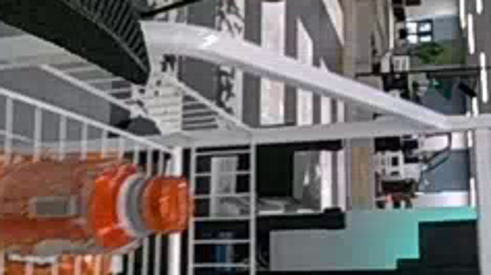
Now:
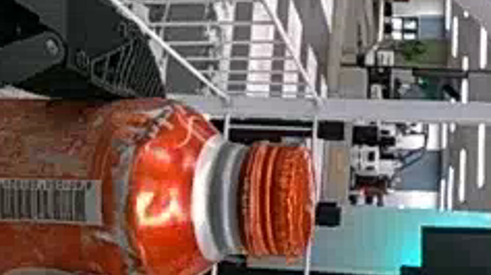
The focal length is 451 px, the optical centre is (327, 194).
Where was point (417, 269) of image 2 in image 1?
[414, 261]
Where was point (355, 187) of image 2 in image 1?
[382, 192]
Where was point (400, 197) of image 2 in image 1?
[429, 199]
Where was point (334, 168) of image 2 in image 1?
[358, 176]
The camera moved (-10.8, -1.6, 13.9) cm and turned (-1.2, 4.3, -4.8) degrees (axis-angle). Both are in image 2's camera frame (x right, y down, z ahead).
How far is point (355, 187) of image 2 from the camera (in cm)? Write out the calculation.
Match in image 1: (382, 192)
Lens distortion: small
Corrected for the turn = (382, 192) rotated by (1.2, -4.3, 4.8) degrees = (348, 186)
Shift in x = 348 - 355 = -7 px, too small to triangulate
Estimated depth ~ 753.1 cm
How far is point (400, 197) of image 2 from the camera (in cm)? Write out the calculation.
Match in image 1: (429, 199)
Lens distortion: small
Corrected for the turn = (429, 199) rotated by (1.2, -4.3, 4.8) degrees = (394, 197)
Shift in x = 394 - 400 = -6 px, too small to triangulate
Estimated depth ~ 821.8 cm
